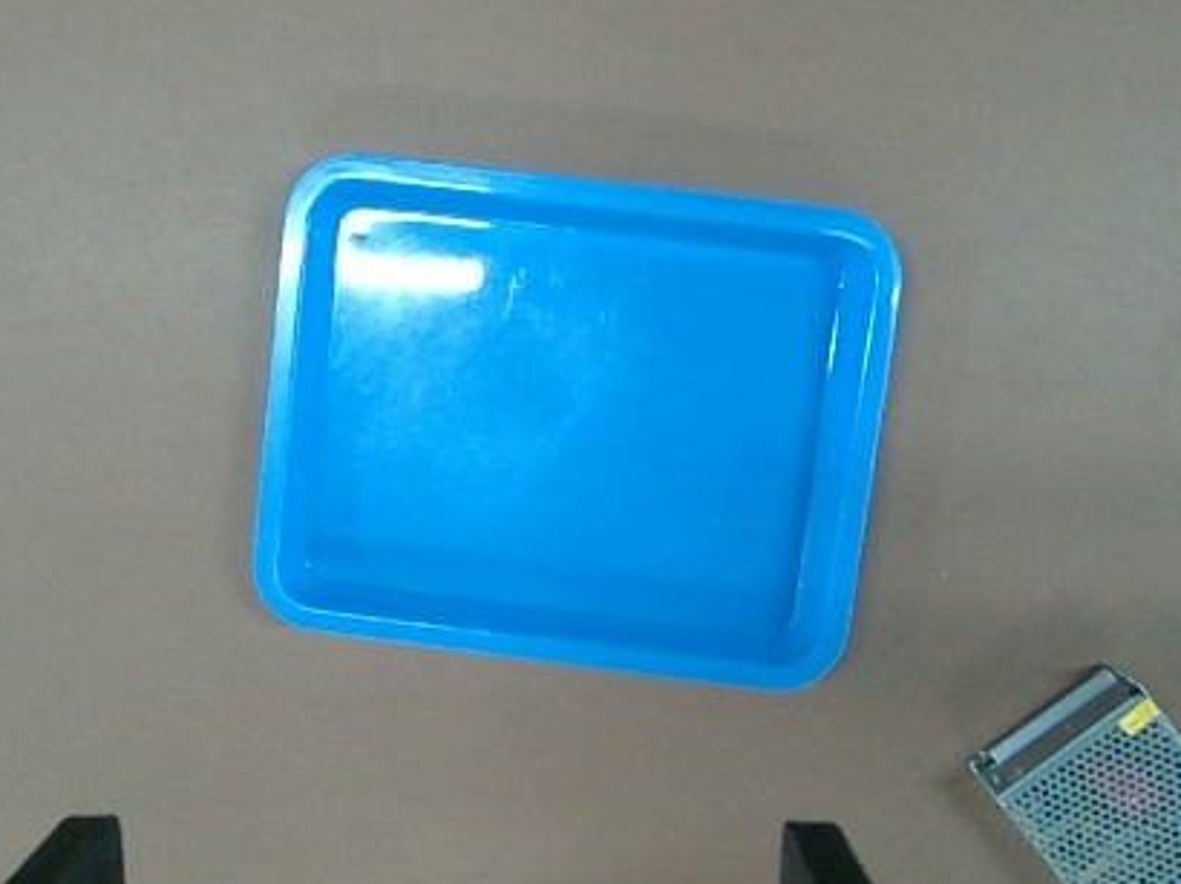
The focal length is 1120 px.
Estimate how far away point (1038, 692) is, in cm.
64.6
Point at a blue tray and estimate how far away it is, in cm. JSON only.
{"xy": [580, 407], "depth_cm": 63.8}
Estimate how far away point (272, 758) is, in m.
0.669
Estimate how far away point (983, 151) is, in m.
0.614
